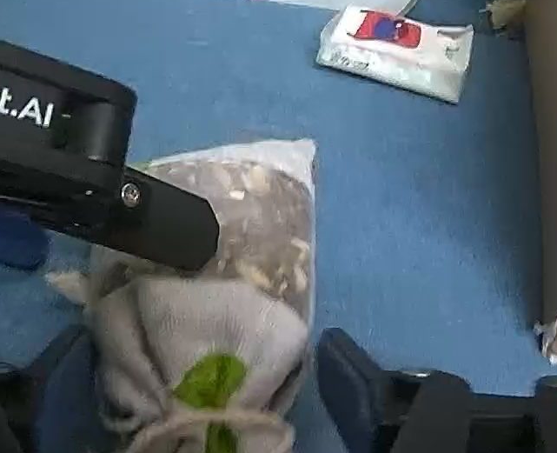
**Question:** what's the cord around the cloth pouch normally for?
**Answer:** tying the pouch closed

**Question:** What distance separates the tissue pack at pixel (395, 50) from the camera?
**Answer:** about 31 cm

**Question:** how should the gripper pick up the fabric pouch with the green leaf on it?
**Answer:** gently, by the gathered cloth

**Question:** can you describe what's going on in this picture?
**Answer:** a black robot arm is reaching over a blue surface. below it is a grey cloth pouch with a green leaf design and a cord tied around it, next to a clear-looking bag with brownish contents. a white packet with a red and blue print lies further back.

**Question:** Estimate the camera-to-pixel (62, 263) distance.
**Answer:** about 22 cm

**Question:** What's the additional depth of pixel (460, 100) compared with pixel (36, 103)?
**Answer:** about 21 cm

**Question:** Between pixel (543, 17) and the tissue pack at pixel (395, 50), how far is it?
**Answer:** about 8 cm

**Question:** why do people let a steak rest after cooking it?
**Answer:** resting helps the meat hold on to its juices when you cut it.

